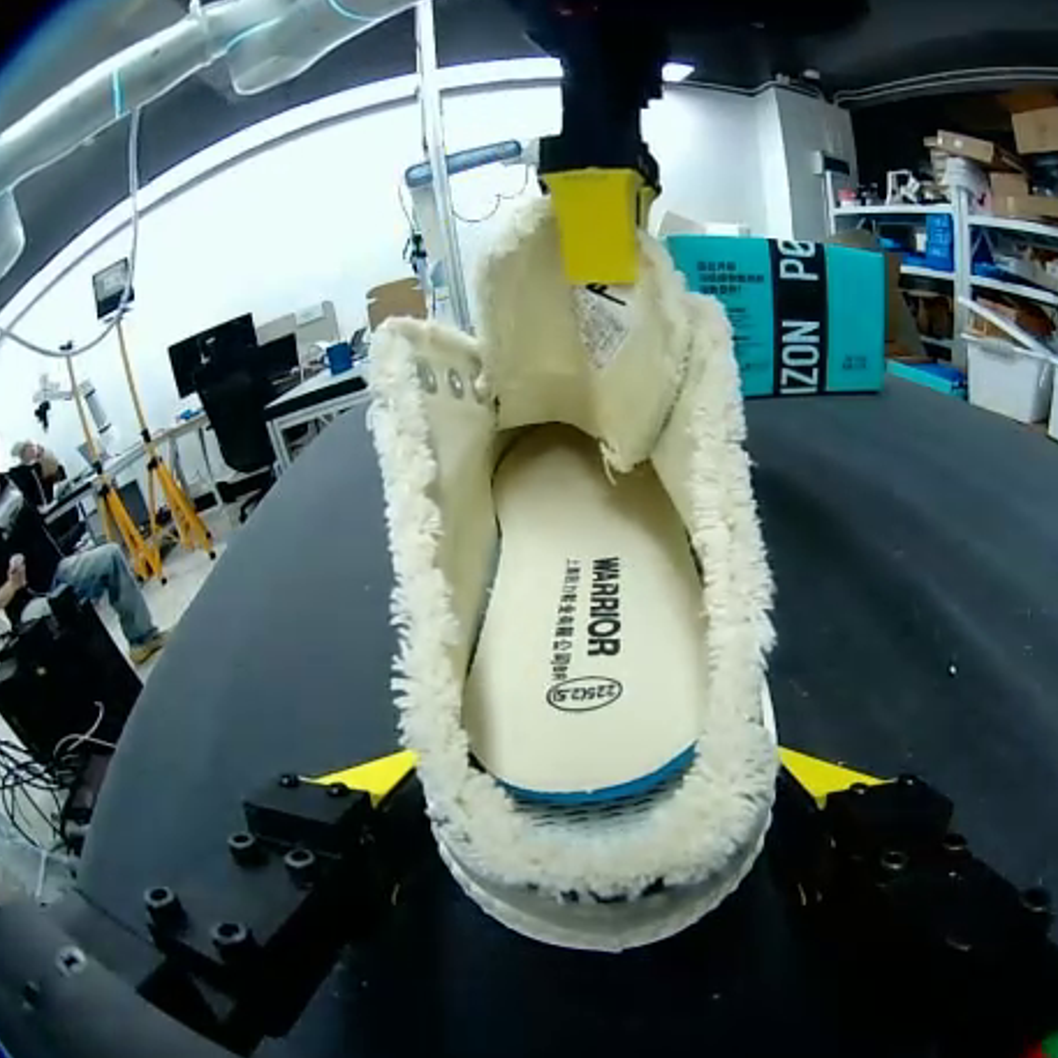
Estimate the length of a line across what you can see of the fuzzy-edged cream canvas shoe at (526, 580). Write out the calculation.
True size ≈ 7.2 cm
Endpoints: (395, 592), (762, 559)
Size in the image = sqrt((762 - 395)^2 + (592 - 559)^2) = 368 px
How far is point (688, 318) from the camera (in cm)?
11.0
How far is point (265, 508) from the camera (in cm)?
31.3
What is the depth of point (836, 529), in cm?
20.1
